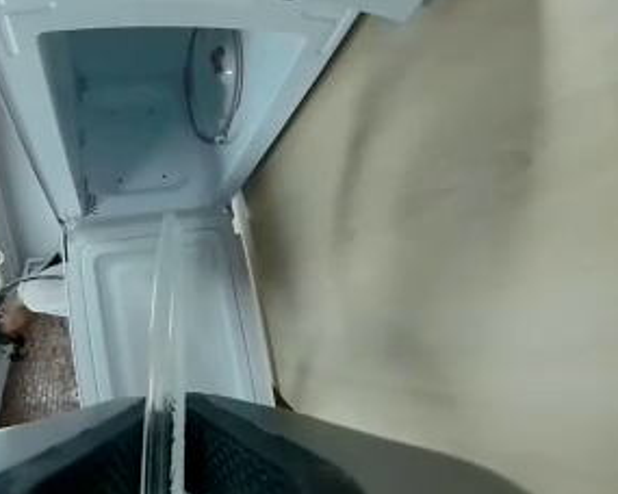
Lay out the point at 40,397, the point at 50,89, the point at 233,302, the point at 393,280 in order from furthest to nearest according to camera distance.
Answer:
1. the point at 40,397
2. the point at 233,302
3. the point at 393,280
4. the point at 50,89

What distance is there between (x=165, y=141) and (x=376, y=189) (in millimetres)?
352

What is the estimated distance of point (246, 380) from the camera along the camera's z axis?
0.421 metres

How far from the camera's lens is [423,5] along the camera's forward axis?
194 millimetres

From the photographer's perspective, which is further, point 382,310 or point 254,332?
point 254,332

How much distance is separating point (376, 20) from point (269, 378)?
41.6 cm

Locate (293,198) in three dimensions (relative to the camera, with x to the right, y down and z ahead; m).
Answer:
(-0.015, -0.053, 0.361)

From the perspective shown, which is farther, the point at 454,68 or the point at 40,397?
the point at 40,397

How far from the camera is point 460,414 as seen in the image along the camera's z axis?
221 mm

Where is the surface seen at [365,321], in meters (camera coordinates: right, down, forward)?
(0.050, 0.063, 0.295)

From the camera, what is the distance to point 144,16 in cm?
14.5

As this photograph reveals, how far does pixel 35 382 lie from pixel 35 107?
4.038 metres

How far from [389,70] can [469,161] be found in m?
0.088

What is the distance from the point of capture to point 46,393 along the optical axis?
259.6 centimetres

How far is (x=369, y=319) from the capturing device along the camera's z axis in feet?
0.952

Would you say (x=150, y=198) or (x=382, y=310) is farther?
(x=150, y=198)

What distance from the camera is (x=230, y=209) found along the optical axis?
0.465 metres

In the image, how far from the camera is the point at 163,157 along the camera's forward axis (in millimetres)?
452

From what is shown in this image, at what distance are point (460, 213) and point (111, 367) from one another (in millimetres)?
388

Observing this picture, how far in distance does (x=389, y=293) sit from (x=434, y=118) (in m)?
0.130

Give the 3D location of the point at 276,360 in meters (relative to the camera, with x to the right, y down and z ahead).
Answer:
(-0.038, 0.155, 0.444)

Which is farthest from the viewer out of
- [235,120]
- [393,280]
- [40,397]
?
[40,397]

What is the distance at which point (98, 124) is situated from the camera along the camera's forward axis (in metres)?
0.409
